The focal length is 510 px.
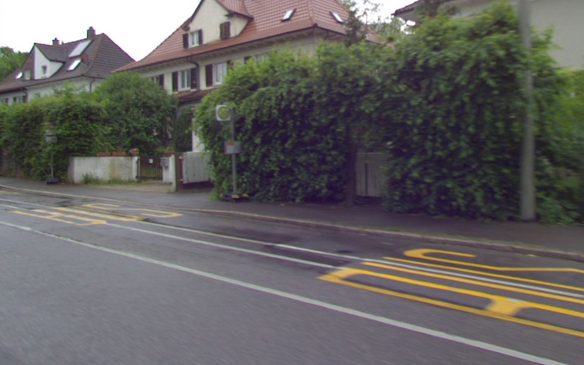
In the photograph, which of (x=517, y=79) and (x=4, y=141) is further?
(x=4, y=141)

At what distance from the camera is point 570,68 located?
9.58 meters

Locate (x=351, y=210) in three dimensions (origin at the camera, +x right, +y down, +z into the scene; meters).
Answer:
(1.36, 0.60, 11.56)

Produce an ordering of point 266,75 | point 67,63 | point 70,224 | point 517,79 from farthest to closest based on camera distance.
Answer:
point 67,63
point 266,75
point 70,224
point 517,79

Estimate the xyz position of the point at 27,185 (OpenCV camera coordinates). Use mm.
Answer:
(-11167, 79, 22198)

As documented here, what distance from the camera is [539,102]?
27.3 ft

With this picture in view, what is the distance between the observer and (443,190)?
32.6 feet

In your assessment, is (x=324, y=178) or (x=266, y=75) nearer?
(x=324, y=178)

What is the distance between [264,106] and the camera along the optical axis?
41.0 ft

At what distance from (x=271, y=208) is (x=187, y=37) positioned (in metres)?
24.5

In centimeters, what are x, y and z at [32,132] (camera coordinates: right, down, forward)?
(-1167, -223, 2343)

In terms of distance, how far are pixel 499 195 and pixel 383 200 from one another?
3.82 metres

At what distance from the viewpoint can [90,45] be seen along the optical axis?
47.4 m

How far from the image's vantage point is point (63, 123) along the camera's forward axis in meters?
21.6

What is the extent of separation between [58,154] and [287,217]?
48.5ft

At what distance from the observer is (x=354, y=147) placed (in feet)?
39.0

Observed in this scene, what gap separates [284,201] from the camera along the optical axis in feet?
42.4

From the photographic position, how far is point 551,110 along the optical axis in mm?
8928

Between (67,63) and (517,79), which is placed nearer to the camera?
(517,79)

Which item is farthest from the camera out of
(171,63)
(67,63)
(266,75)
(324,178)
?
(67,63)

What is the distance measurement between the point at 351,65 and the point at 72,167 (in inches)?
612

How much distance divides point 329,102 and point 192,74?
22.7 meters

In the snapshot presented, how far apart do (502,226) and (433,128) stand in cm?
220
